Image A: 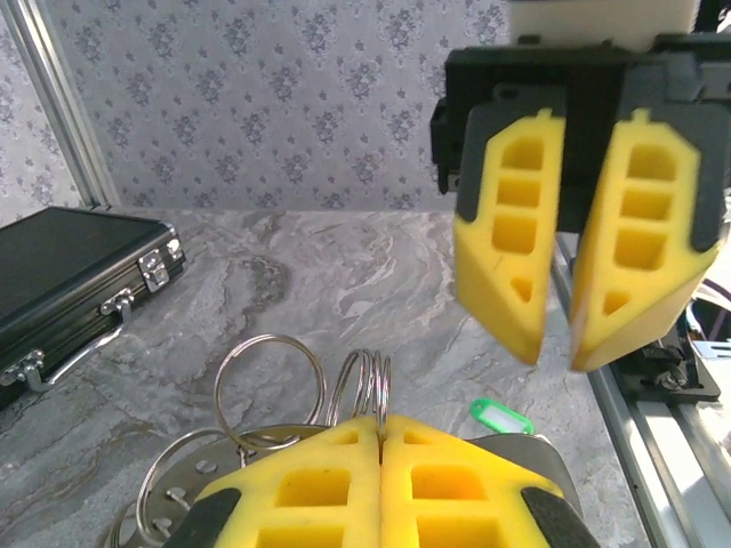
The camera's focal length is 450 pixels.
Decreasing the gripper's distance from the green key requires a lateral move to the right.
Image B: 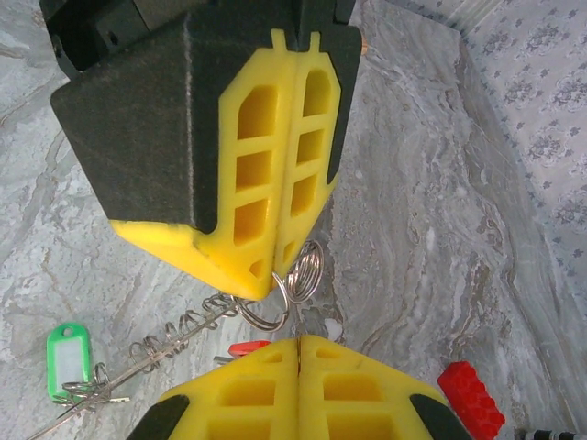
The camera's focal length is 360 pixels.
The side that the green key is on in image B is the left.
